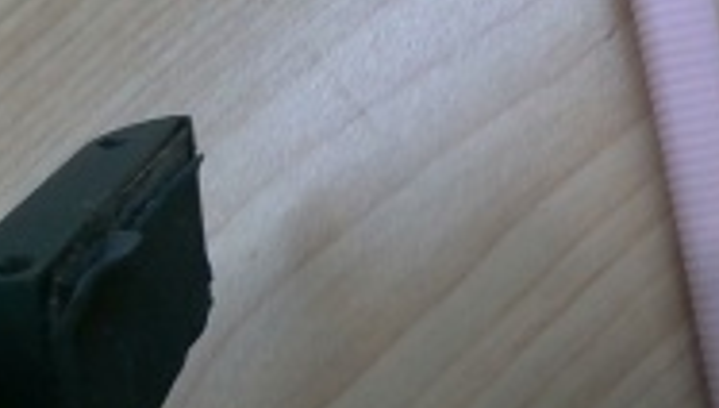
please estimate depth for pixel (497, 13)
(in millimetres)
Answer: 136 millimeters
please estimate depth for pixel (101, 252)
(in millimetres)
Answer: 80 millimeters
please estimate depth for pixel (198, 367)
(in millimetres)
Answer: 140 millimeters
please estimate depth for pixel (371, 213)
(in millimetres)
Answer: 137 millimeters
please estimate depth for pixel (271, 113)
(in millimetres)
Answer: 140 millimeters
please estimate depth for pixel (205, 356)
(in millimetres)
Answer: 140 millimeters
